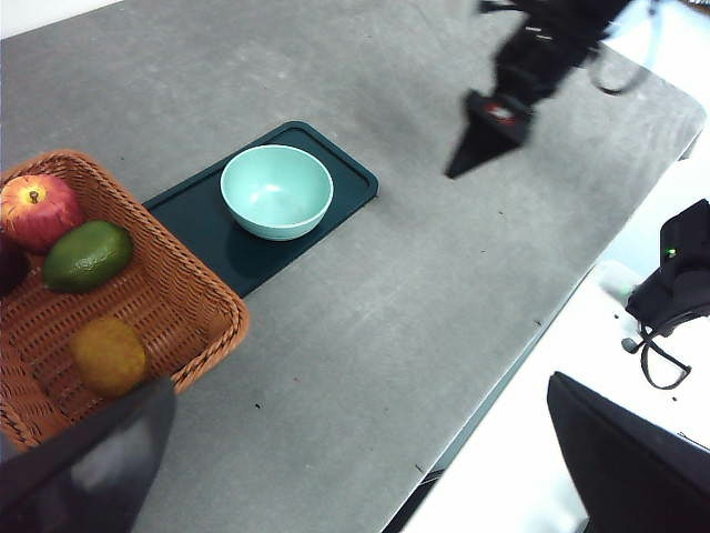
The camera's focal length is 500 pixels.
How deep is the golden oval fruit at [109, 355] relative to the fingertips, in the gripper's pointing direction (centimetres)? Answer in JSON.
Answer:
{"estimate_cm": 26.0}
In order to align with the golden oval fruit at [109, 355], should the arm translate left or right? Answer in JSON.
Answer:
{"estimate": "left"}
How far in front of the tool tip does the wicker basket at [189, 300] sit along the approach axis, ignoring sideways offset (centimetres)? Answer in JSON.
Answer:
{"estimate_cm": 33.6}
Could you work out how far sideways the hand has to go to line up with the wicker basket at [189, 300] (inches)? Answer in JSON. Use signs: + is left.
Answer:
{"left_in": 6.6}
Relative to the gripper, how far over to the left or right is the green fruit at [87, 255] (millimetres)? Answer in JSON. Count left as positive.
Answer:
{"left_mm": 253}
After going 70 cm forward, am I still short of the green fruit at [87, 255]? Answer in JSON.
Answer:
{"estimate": false}
